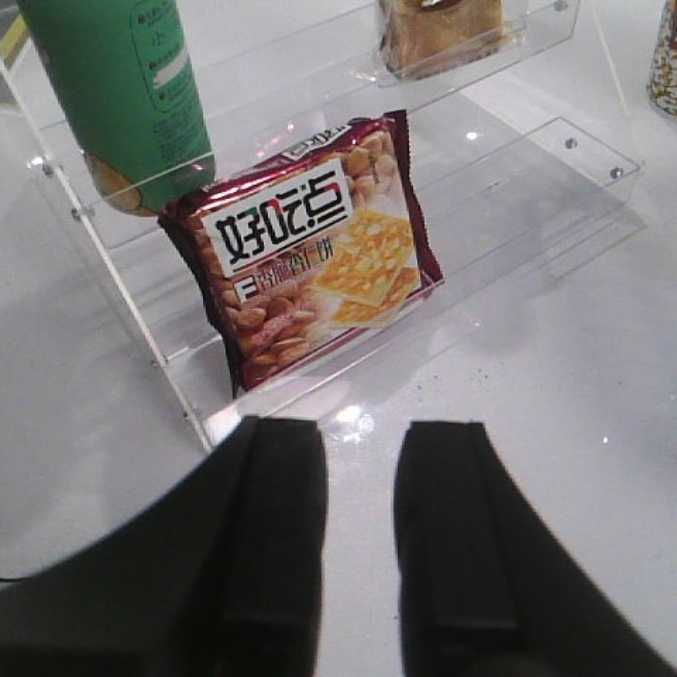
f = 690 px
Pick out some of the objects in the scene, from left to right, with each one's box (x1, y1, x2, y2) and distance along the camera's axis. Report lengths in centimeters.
1. clear acrylic shelf: [14, 0, 639, 449]; 51.9 cm
2. green can: [18, 0, 214, 216]; 30.8 cm
3. red snack package: [159, 111, 441, 389]; 37.2 cm
4. brown food package: [379, 0, 508, 79]; 41.0 cm

